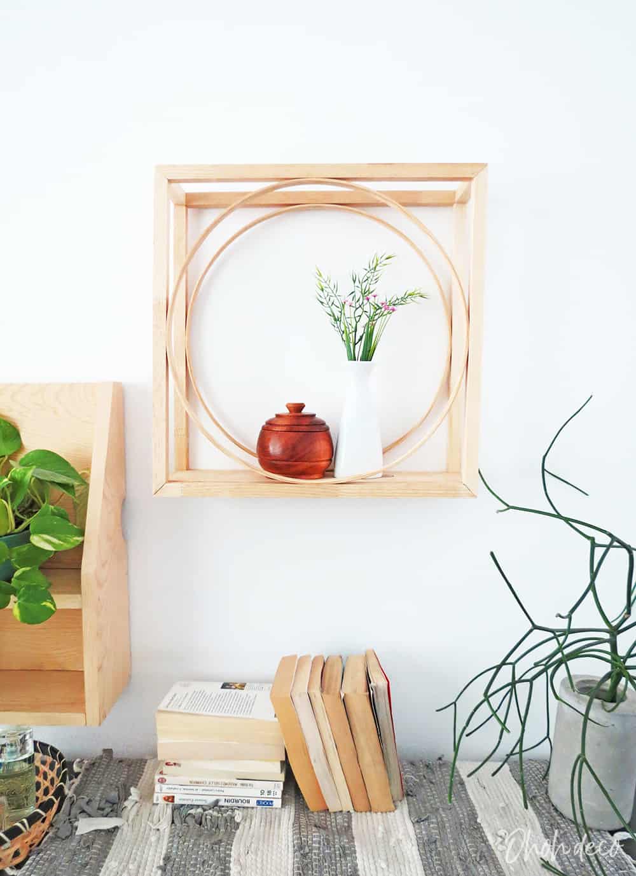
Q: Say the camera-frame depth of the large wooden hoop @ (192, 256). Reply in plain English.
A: Roughly 111.5 centimeters from the viewpoint.
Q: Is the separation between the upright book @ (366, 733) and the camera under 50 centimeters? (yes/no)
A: no
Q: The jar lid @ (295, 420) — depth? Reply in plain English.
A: Close to 112.8 centimeters.
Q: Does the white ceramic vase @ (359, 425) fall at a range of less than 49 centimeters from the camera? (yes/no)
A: no
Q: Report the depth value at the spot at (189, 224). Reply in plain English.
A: The camera is 122.0 centimeters from the spot at (189, 224).
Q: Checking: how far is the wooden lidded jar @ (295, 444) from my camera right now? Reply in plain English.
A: Estimated at 111.4 centimeters.
